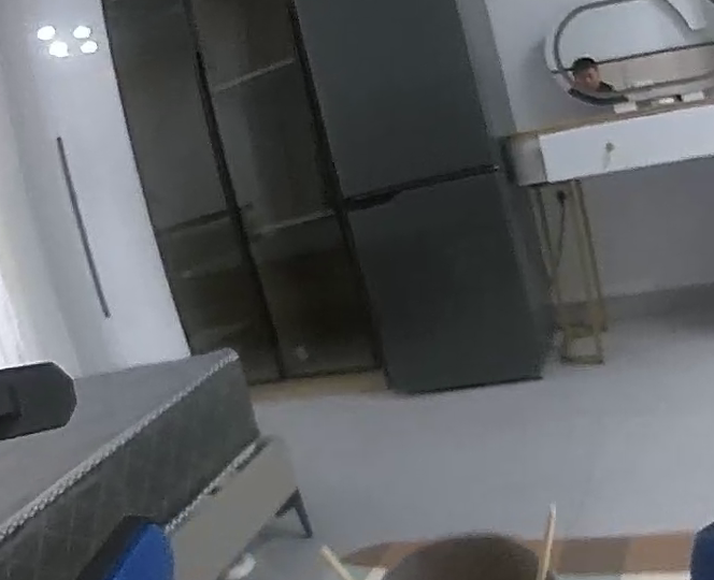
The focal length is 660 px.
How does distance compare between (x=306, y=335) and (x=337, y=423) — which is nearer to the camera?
(x=337, y=423)

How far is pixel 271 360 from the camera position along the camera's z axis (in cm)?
231.3

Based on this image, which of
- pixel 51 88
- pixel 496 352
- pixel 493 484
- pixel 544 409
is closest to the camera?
pixel 493 484

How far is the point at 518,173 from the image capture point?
178.5cm

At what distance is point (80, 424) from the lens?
1.107 meters

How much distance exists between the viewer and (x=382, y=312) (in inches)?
78.18

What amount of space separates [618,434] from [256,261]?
131.6cm

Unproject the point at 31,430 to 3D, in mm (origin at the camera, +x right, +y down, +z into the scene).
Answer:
(-85, 34, 155)

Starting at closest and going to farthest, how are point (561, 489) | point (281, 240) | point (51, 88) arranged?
point (561, 489), point (281, 240), point (51, 88)

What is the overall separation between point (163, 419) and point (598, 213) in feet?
5.479

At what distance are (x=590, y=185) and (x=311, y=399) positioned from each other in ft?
3.966

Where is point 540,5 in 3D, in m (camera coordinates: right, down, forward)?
(0.597, -0.980, 2.050)

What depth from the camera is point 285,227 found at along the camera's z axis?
7.050 ft

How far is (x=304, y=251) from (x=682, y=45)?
1415 millimetres

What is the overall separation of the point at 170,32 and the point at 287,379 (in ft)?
4.237

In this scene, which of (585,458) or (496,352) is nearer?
(585,458)

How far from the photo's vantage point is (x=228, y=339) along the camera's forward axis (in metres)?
2.365

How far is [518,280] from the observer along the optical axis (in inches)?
71.35

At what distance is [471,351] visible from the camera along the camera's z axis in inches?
75.80

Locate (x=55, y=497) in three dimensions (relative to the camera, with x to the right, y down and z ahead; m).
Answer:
(-0.432, 0.281, 0.832)

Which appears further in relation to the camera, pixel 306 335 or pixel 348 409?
pixel 306 335

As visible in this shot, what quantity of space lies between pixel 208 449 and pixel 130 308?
1.502 m

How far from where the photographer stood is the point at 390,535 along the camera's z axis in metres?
1.279
